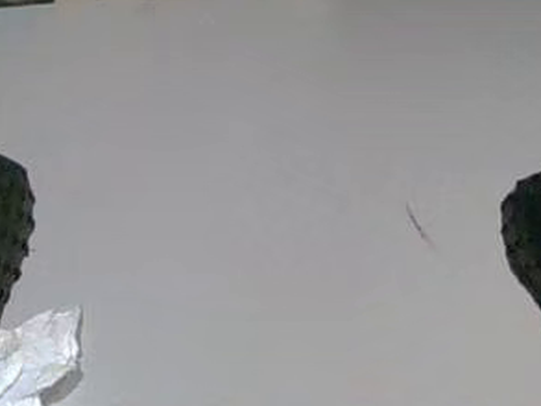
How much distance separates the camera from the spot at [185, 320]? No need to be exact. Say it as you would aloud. two hundred sixty-four millimetres
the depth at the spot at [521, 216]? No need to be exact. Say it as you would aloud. one hundred seven millimetres
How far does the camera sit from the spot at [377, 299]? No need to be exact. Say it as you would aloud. two hundred seventy-three millimetres
